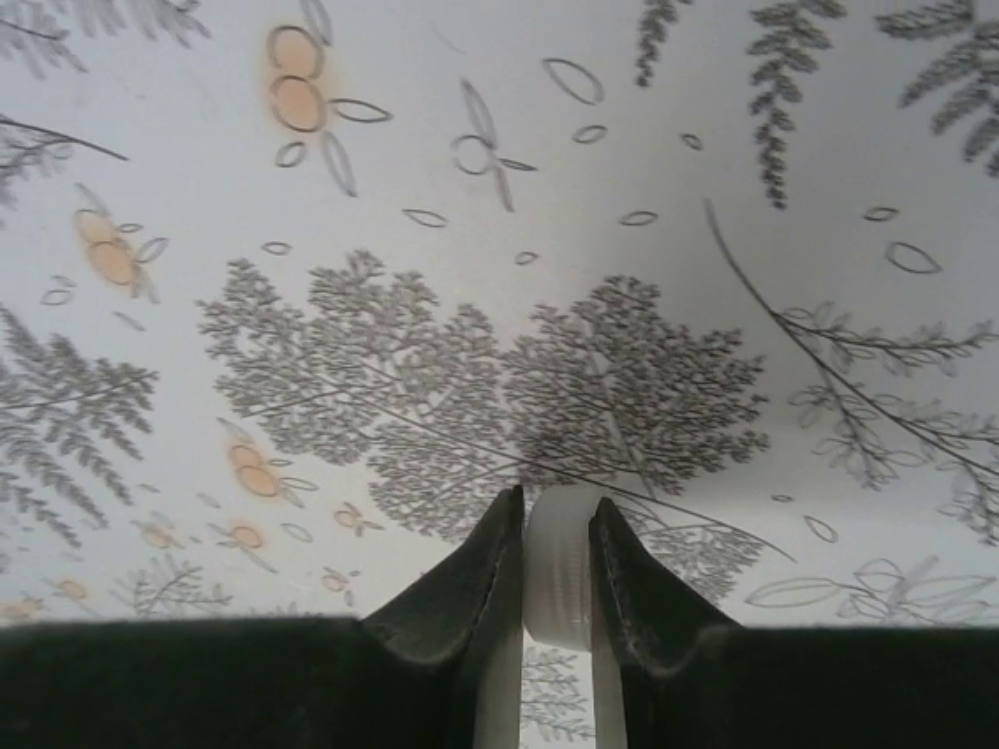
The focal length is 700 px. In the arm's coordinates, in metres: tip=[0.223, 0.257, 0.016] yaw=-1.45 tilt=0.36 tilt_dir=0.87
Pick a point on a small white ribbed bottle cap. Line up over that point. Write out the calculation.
Small white ribbed bottle cap: at (559, 563)
Going straight down, the gripper lands at: (559, 507)
Offset right in the picture ≈ 0.004 m
Offset up in the picture ≈ 0.002 m
Picture right, in the arm's axes = (cos(yaw), sin(yaw)) = (cos(-1.45), sin(-1.45)) = (0.121, -0.993)
Picture up, in the arm's axes = (-sin(yaw), cos(yaw)) = (0.993, 0.121)
Move = offset right · picture right + offset up · picture up = 0.004 · (0.121, -0.993) + 0.002 · (0.993, 0.121) = (0.002, -0.004) m
Goal = tip + move = (0.223, 0.257) + (0.002, -0.004) = (0.225, 0.253) m
Distance to move = √(0.002² + (-0.004)²) = 0.004 m
Lined up already (within 0.02 m)? 0.004 < 0.02, so yes
